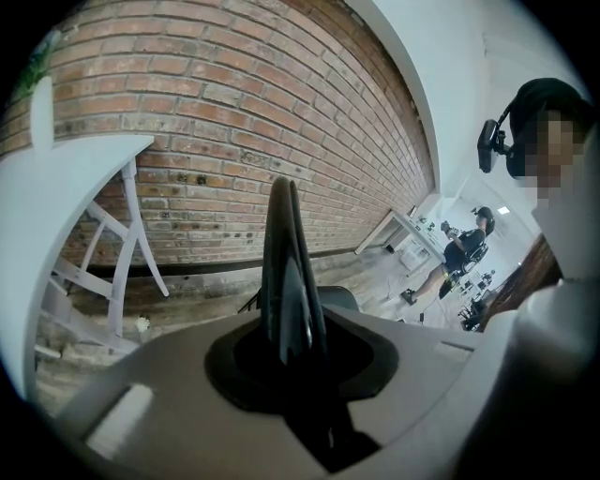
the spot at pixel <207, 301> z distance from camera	676 mm
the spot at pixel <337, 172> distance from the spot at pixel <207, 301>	1033 mm
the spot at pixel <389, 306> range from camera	1371 mm
